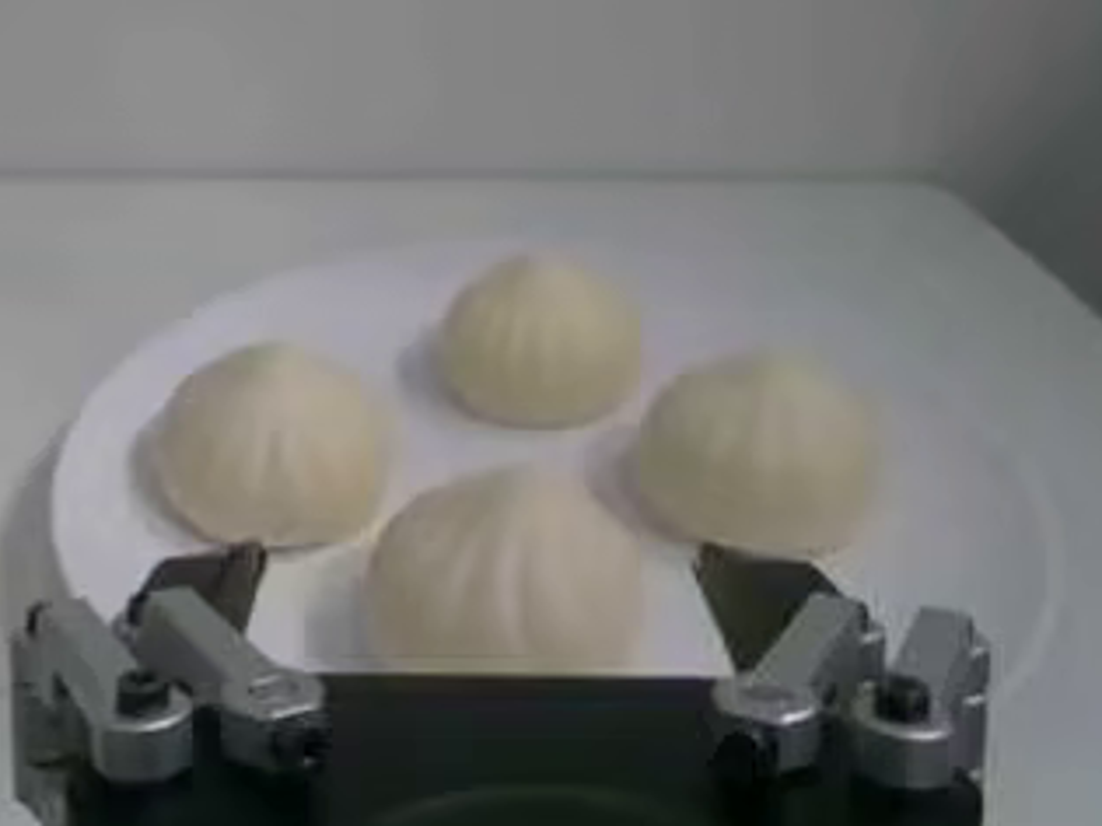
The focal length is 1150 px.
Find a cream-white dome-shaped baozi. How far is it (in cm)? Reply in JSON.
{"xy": [271, 435], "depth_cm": 35.2}
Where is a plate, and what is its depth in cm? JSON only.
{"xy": [956, 547], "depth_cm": 36.4}
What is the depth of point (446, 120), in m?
0.65
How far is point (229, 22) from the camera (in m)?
0.62
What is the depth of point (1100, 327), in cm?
55.7
